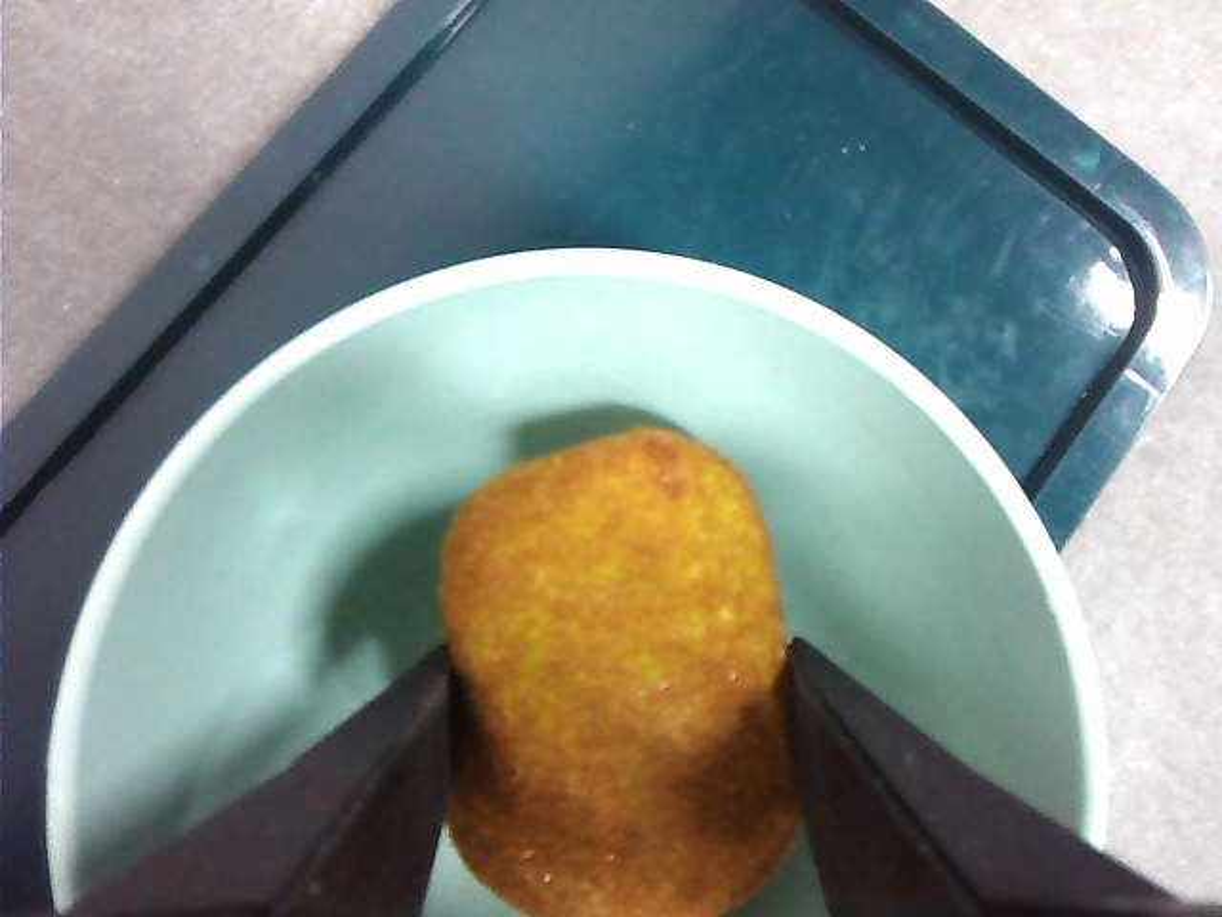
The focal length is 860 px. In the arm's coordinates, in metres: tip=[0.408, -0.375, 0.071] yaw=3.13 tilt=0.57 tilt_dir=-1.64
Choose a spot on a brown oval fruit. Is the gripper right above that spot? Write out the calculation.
Brown oval fruit: pixel (613, 602)
Spot straight below the gripper: (632, 668)
Gap right in the picture ~ -0.003 m
Gap up in the picture ~ 0.009 m
Picture right, in the arm's axes = (cos(yaw), sin(yaw)) = (cos(3.13), sin(3.13)) = (-1.000, 0.012)
Picture up, in the arm's axes = (-sin(yaw), cos(yaw)) = (-0.012, -1.000)
Move = gap right * picture right + gap up * picture up = -0.003 * (-1.000, 0.012) + 0.009 * (-0.012, -1.000) = (0.003, -0.009) m
Target = tip + move = (0.408, -0.375) + (0.003, -0.009) = (0.411, -0.384) m
Distance to move = sqrt(0.003**2 + (-0.009)**2) = 0.009 m
Lined up (within 0.02 m)? 0.009 < 0.02, so yes
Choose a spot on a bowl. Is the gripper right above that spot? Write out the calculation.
Bowl: pixel (264, 587)
Spot straight below the gripper: (632, 668)
Gap right in the picture ~ -0.052 m
Gap up in the picture ~ 0.012 m
Picture right, in the arm's axes = (cos(yaw), sin(yaw)) = (cos(3.13), sin(3.13)) = (-1.000, 0.012)
Picture up, in the arm's axes = (-sin(yaw), cos(yaw)) = (-0.012, -1.000)
Move = gap right * picture right + gap up * picture up = -0.052 * (-1.000, 0.012) + 0.012 * (-0.012, -1.000) = (0.052, -0.013) m
Target = tip + move = (0.408, -0.375) + (0.052, -0.013) = (0.460, -0.388) m
Distance to move = sqrt(0.052**2 + (-0.013)**2) = 0.054 m
Lined up (within 0.02 m)? 0.054 >= 0.02, so no
